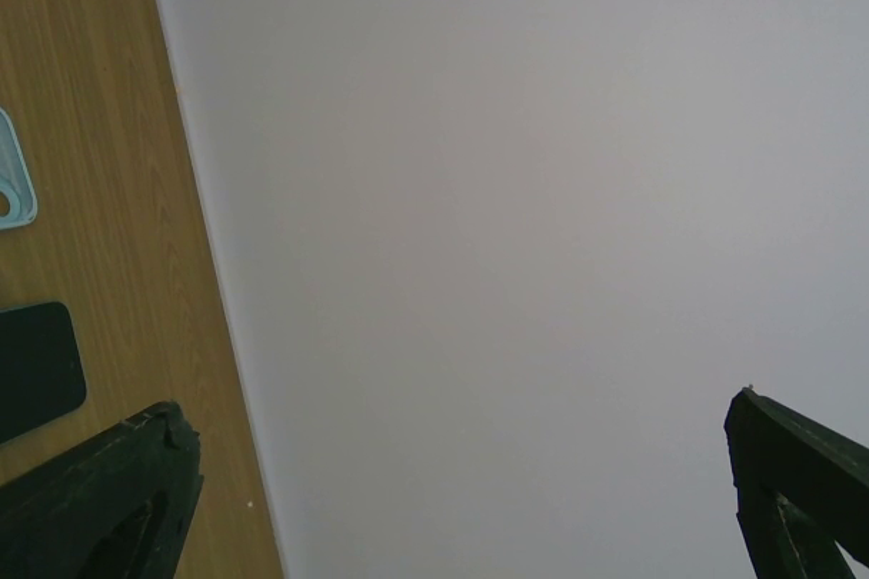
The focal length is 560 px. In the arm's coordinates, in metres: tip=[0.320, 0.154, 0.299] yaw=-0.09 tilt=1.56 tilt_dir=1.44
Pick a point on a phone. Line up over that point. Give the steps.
Phone: at (43, 382)
Spot straight below the gripper: left of the picture
Gap right in the picture ≈ 0.103 m
Gap up in the picture ≈ 0.181 m
Picture right, in the arm's axes = (cos(yaw), sin(yaw)) = (cos(-0.09), sin(-0.09)) = (0.996, -0.090)
Picture up, in the arm's axes = (-sin(yaw), cos(yaw)) = (0.090, 0.996)
Move = gap right · picture right + gap up · picture up = 0.103 · (0.996, -0.090) + 0.181 · (0.090, 0.996) = (0.119, 0.171) m
Target = tip + move = (0.320, 0.154) + (0.119, 0.171) = (0.439, 0.325) m
Length of the move = √(0.119² + 0.171²) = 0.208 m
Lined up already (within 0.02 m)? 0.208 ≥ 0.02, so no
